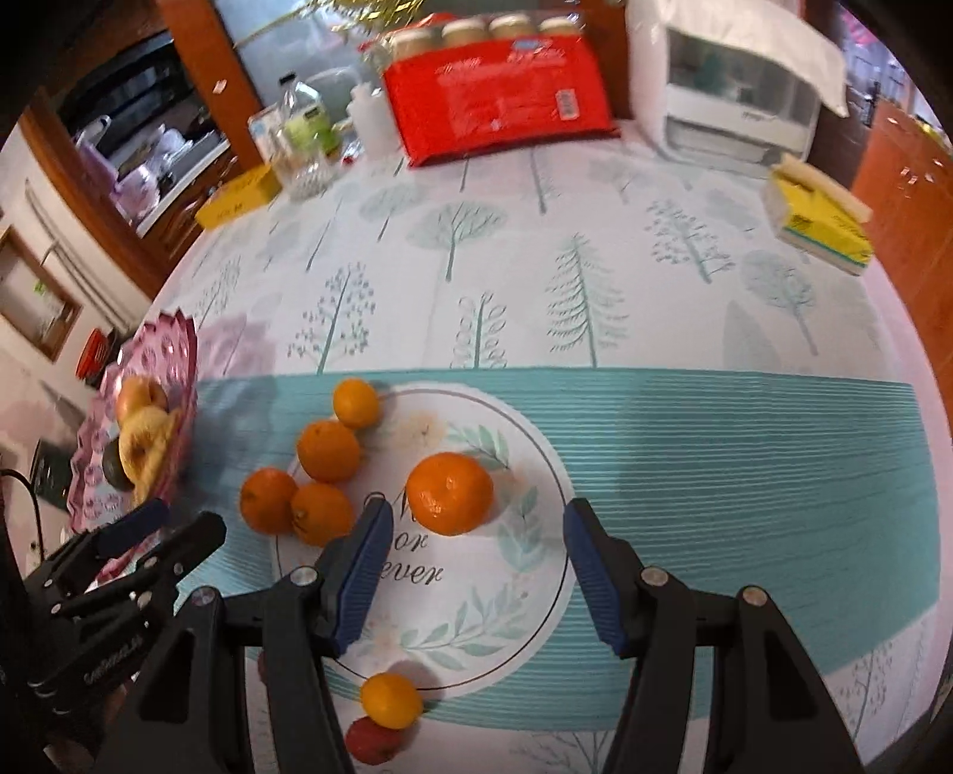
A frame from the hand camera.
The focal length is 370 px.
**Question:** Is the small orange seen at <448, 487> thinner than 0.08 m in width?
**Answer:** Yep.

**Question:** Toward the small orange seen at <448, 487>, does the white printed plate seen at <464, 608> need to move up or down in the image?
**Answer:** up

